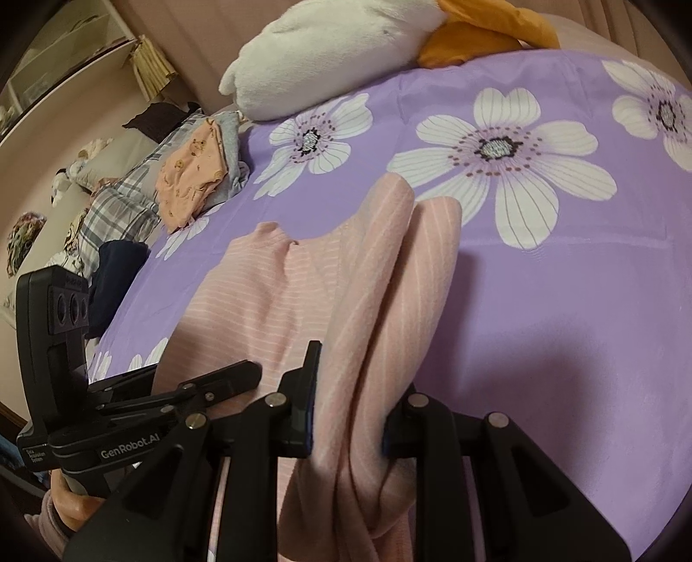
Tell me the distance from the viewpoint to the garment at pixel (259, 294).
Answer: Roughly 0.170 m
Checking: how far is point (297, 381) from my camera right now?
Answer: Roughly 0.089 m
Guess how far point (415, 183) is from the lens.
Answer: Roughly 0.222 m
